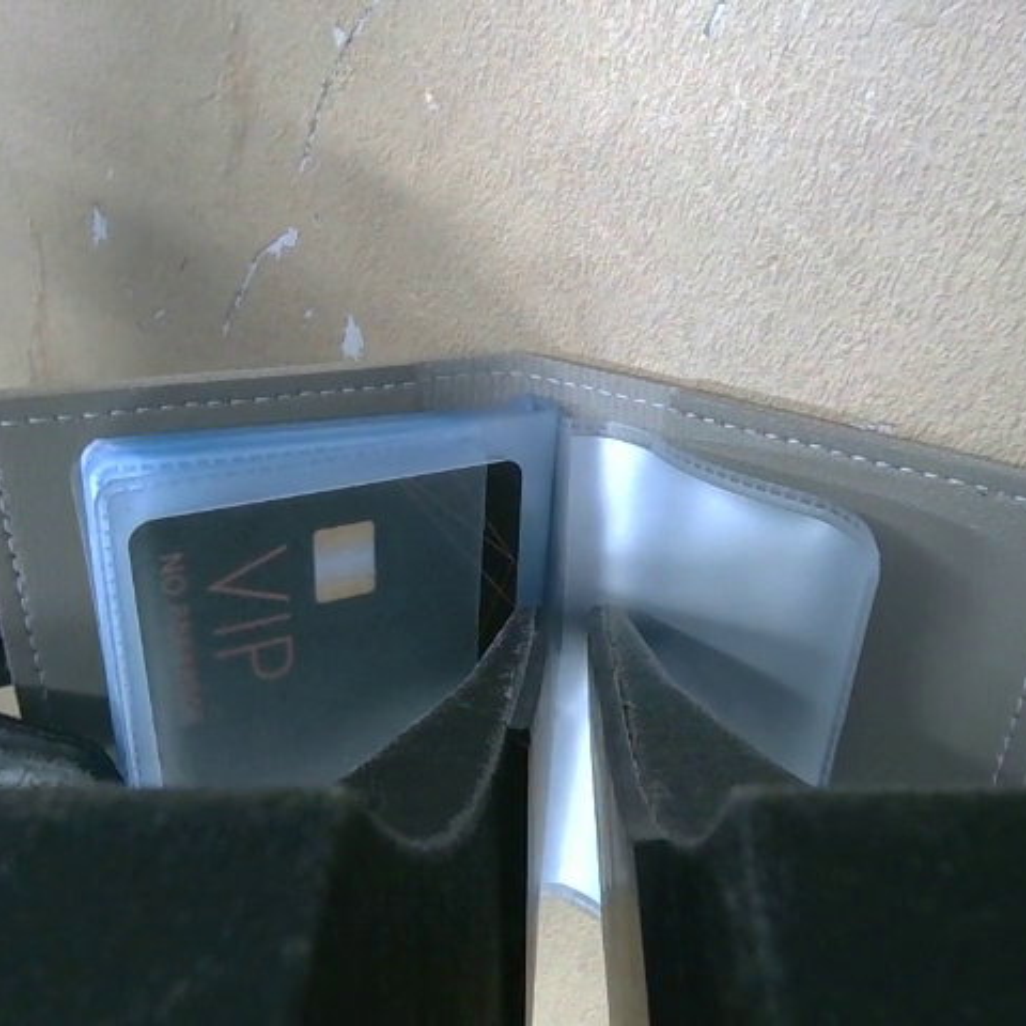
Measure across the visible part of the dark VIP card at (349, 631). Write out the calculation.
Real span ~ 5.4 cm
Opposite edges: (146, 665), (511, 605)
Span in pixels = sqrt((511 - 146)**2 + (665 - 605)**2) = 370 px
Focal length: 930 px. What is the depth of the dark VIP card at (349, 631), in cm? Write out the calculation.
Depth = focal length * real span / span in pixels = 930 * 5.4 / 370 = 13.6 cm
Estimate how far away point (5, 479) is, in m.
0.112
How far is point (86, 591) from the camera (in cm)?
11.9
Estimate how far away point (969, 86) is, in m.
0.103
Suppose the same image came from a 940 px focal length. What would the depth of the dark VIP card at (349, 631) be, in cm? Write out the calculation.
Depth = focal length * real span / span in pixels = 940 * 5.4 / 370 = 13.7 cm
